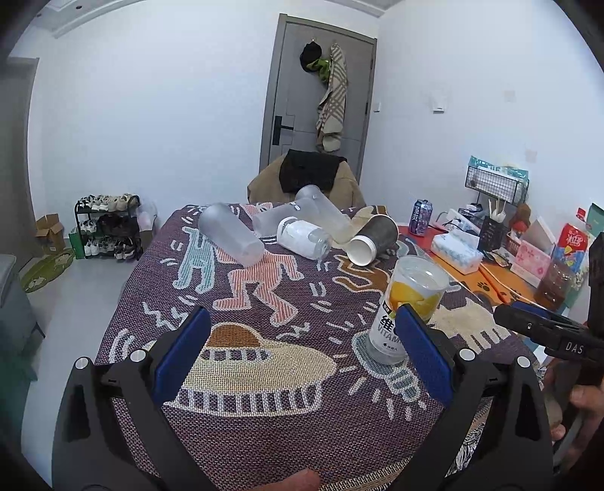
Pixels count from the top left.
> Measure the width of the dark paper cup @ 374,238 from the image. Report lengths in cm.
6.7 cm
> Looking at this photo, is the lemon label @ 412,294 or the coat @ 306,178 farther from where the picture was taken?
the coat
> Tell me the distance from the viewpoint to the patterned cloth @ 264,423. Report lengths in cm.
17.6 cm
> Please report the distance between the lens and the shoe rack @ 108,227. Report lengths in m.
1.439 m
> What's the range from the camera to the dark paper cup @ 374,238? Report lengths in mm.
471 mm
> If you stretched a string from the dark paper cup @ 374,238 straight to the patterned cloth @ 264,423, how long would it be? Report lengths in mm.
397 mm
